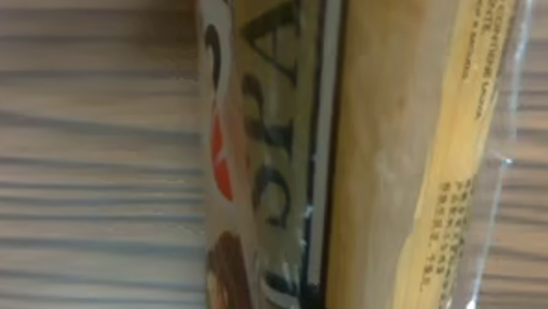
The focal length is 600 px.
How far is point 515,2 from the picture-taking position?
155 mm

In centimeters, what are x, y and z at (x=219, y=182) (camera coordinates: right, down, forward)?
(-1.3, 0.7, 15.0)

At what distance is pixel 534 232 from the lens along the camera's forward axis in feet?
0.551

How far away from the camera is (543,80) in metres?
0.160

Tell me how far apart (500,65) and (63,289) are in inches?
5.09

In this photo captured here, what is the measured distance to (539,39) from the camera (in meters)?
0.158

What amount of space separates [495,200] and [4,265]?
0.132m

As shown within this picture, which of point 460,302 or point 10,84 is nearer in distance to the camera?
point 10,84

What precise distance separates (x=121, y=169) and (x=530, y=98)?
0.360ft

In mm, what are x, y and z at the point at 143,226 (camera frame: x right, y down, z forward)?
(-34, 19, 158)

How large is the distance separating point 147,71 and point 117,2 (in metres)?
0.017

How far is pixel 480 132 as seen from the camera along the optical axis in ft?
0.523

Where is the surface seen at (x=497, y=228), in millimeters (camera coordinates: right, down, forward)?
(64, 21, 167)

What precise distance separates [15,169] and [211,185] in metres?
0.048

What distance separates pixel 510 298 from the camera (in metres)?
0.171

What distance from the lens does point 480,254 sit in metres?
0.168

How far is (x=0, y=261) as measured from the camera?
0.156m

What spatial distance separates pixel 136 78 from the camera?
5.94 inches

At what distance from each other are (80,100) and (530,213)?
12.5 centimetres
